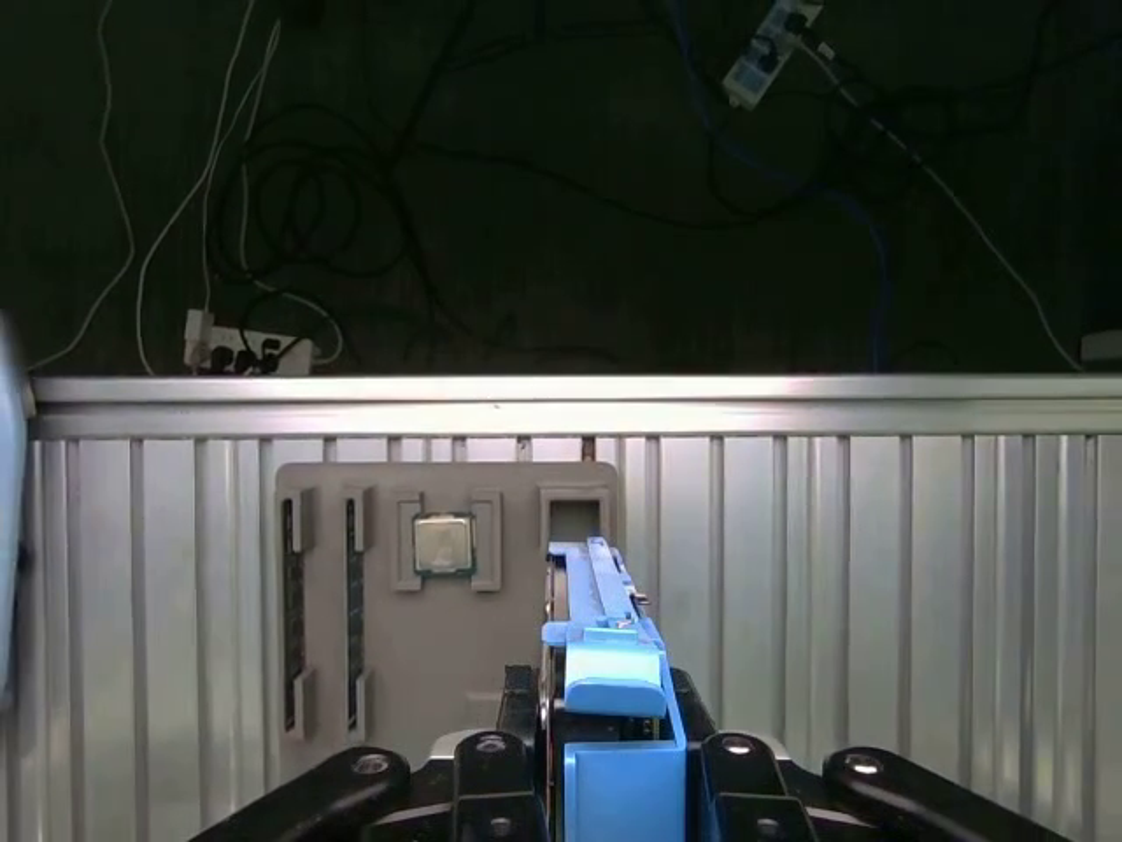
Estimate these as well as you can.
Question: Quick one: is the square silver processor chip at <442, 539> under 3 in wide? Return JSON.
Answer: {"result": true}

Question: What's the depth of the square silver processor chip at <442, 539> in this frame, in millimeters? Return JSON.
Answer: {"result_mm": 409}

